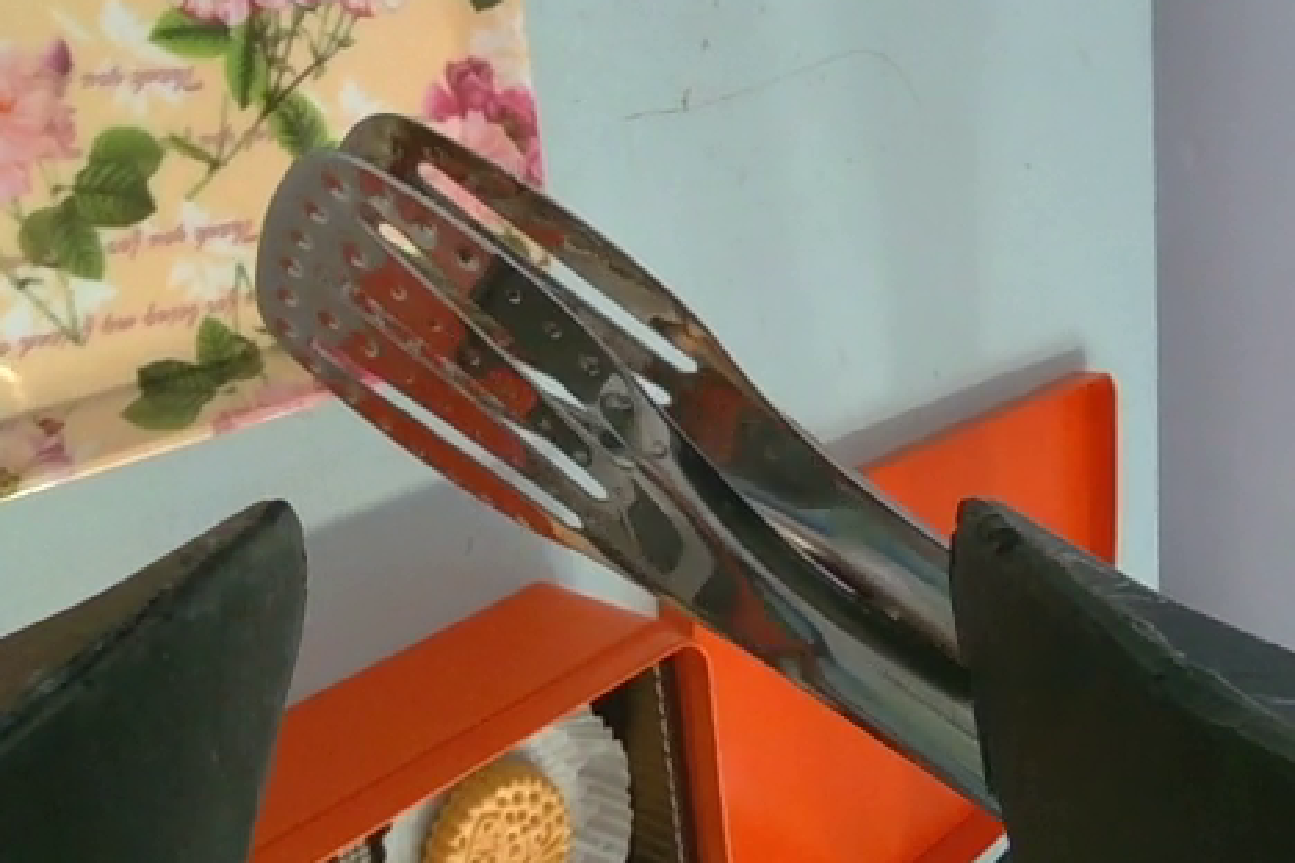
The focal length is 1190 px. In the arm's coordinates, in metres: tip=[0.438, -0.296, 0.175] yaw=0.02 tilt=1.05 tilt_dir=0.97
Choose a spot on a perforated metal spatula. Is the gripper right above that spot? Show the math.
Perforated metal spatula: at (480, 325)
Going straight down, the gripper lands at: (563, 508)
Offset right in the image ≈ -0.007 m
Offset up in the image ≈ 0.024 m
Image right, in the arm's axes = (cos(yaw), sin(yaw)) = (cos(0.02), sin(0.02)) = (1.000, 0.020)
Image up, in the arm's axes = (-sin(yaw), cos(yaw)) = (-0.020, 1.000)
Move = offset right * image right + offset up * image up = -0.007 * (1.000, 0.020) + 0.024 * (-0.020, 1.000) = (-0.007, 0.024) m
New position = tip + move = (0.438, -0.296) + (-0.007, 0.024) = (0.431, -0.272) m
Length of the move = sqrt((-0.007)^2 + 0.024^2) = 0.025 m
Lined up (within 0.02 m)? 0.025 >= 0.02, so no
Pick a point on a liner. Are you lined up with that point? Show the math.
Liner: at (576, 753)
Going straight down, the gripper lands at: (563, 508)
Offset right in the image ≈ 0.121 m
Offset up in the image ≈ -0.108 m
Image right, in the arm's axes = (cos(yaw), sin(yaw)) = (cos(0.02), sin(0.02)) = (1.000, 0.020)
Image up, in the arm's axes = (-sin(yaw), cos(yaw)) = (-0.020, 1.000)
Move = offset right * image right + offset up * image up = 0.121 * (1.000, 0.020) + (-0.108) * (-0.020, 1.000) = (0.123, -0.106) m
New position = tip + move = (0.438, -0.296) + (0.123, -0.106) = (0.561, -0.402) m
Length of the move = sqrt(0.123^2 + (-0.106)^2) = 0.162 m
Lined up (within 0.02 m)? 0.162 >= 0.02, so no
